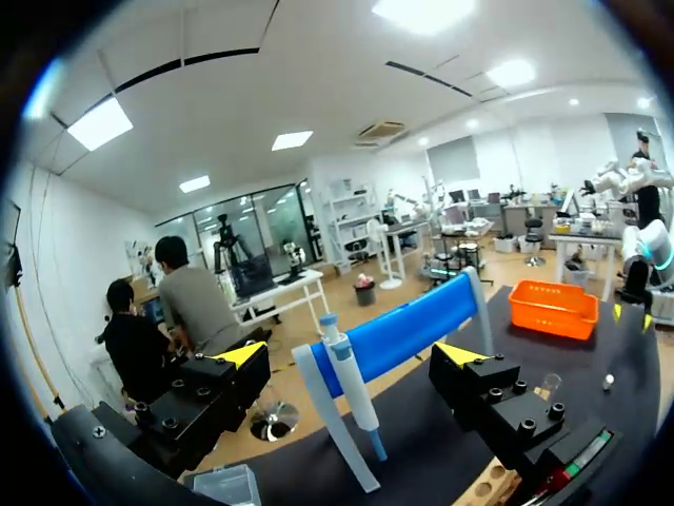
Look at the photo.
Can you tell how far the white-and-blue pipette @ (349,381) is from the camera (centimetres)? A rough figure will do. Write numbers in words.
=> Twenty-one centimetres
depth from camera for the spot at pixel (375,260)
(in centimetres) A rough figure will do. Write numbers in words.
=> Four hundred seventy centimetres
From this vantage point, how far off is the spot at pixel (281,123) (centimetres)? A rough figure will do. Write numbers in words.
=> Two hundred fifty-eight centimetres
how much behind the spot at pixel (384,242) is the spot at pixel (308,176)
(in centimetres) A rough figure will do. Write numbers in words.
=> One hundred seventy-six centimetres
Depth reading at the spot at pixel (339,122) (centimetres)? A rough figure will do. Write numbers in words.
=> Three hundred four centimetres
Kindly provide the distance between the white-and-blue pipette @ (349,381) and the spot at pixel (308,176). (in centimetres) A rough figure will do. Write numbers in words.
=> Five hundred fifteen centimetres
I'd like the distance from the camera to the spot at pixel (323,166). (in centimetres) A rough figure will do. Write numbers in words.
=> Four hundred fifty-eight centimetres
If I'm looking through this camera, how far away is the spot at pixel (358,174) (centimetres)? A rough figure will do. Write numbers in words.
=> Four hundred ninety-four centimetres
